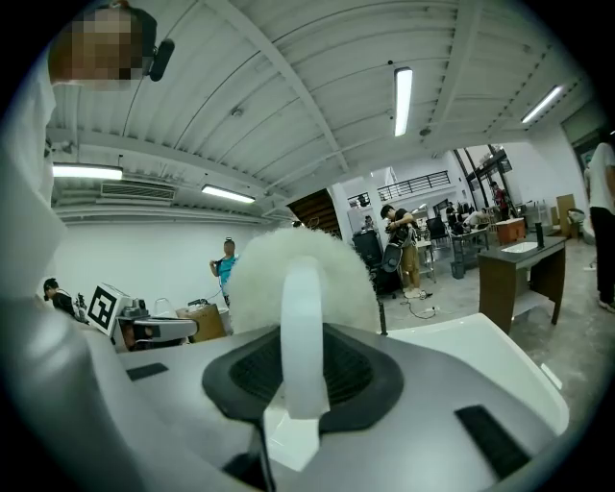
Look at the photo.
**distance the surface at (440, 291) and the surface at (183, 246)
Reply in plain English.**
I get 4.7 meters.

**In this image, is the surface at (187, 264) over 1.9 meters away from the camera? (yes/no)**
Yes.

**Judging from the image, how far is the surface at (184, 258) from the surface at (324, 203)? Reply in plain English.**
That's roughly 3.7 meters.

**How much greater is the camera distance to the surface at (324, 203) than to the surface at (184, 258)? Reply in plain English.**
1.7 meters more distance.

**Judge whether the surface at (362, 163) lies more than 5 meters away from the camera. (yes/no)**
No.

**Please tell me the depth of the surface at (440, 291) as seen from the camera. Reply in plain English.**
1.8 meters, roughly.

